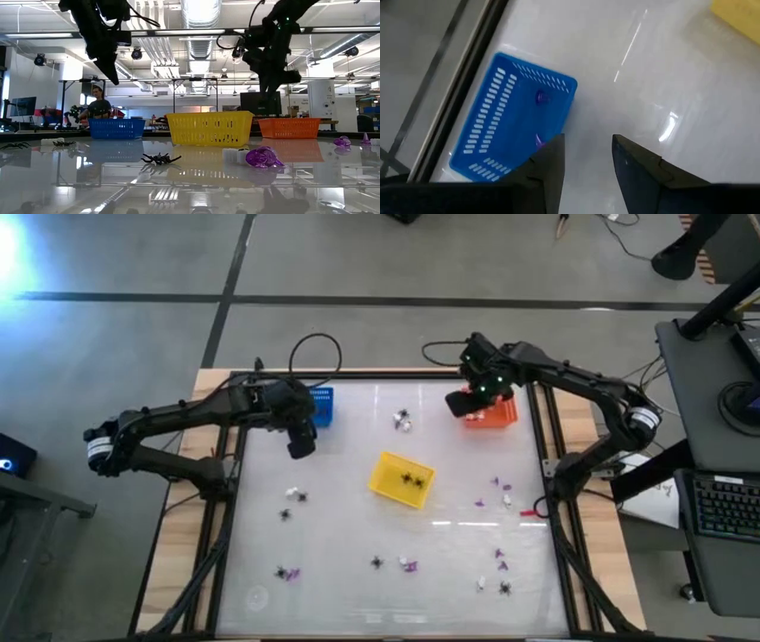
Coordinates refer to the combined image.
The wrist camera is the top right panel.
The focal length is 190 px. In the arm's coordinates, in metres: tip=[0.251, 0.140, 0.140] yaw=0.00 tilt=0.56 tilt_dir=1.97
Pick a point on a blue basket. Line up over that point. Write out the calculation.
Blue basket: at (513, 125)
Going straight down, the gripper lands at: (606, 141)
Gap right in the image ≈ -0.129 m
Gap up in the image ≈ 0.022 m
Image right, in the arm's axes = (cos(yaw), sin(yaw)) = (cos(0.00), sin(0.00)) = (1.000, 0.000)
Image up, in the arm's axes = (-sin(yaw), cos(yaw)) = (0.000, 1.000)
Move = gap right × image right + gap up × image up = -0.129 × (1.000, 0.000) + 0.022 × (0.000, 1.000) = (-0.129, 0.022) m
Goal = tip + move = (0.251, 0.140) + (-0.129, 0.022) = (0.122, 0.162) m
Distance to move = √((-0.129)² + 0.022²) = 0.131 m
Lined up before the move (within 0.02 m)? 0.131 ≥ 0.02, so no
